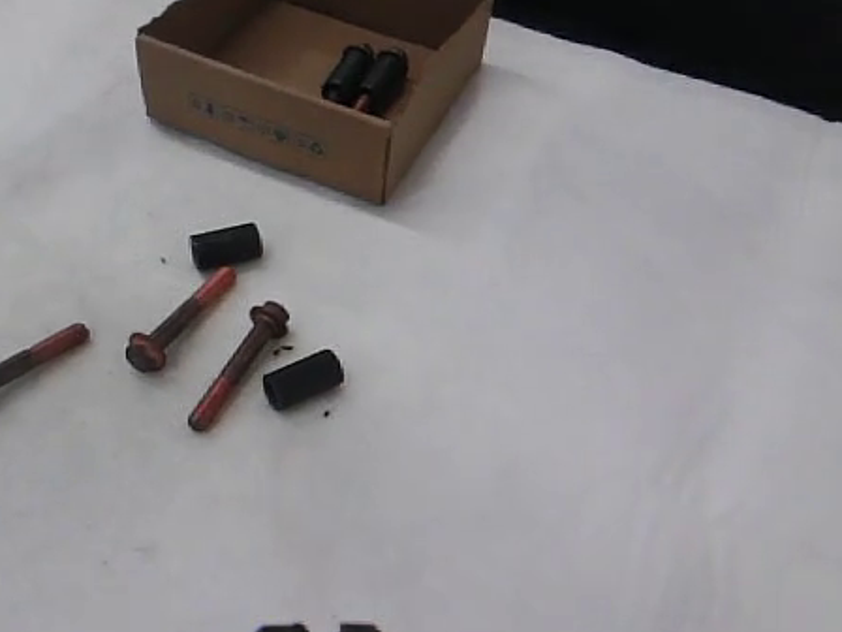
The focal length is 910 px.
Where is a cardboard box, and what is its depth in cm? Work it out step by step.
Pixel: (262, 123)
Edge pixels: (143, 101), (457, 101)
Apparent size = 457 − 143 = 314 px
Actual size ≈ 18.3 cm
Distance from the camera = focal length × actual size ÷ apparent size = 910 × 18.3 ÷ 314 = 53.0 cm
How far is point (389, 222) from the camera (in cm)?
49.2
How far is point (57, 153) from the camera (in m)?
0.517
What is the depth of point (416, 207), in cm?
49.9
